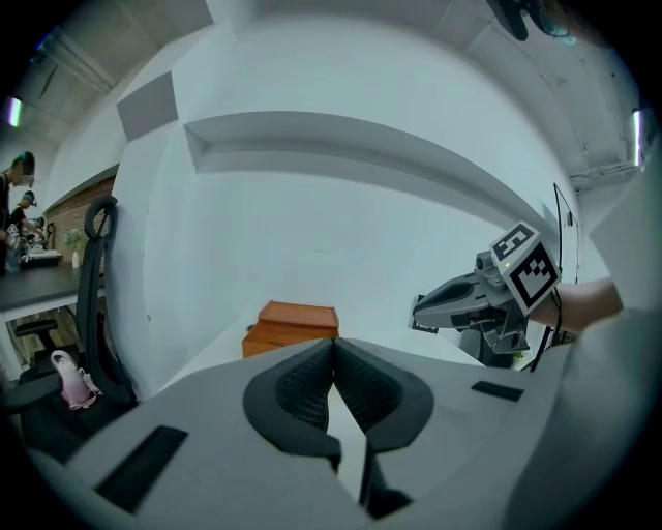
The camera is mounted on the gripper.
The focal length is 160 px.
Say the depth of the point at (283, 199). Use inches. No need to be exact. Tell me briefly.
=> Along the camera's viewing axis, the point at (283, 199) is 23in out.
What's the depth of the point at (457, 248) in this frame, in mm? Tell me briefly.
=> The point at (457, 248) has a depth from the camera of 647mm.
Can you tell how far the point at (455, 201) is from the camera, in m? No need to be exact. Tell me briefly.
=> In this image, the depth of the point at (455, 201) is roughly 0.63m.
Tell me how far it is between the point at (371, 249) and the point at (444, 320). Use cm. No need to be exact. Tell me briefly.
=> The straight-line distance between the point at (371, 249) and the point at (444, 320) is 46cm.
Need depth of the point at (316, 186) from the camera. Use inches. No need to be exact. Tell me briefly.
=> The point at (316, 186) is at a depth of 23in.
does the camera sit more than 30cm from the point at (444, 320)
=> No.
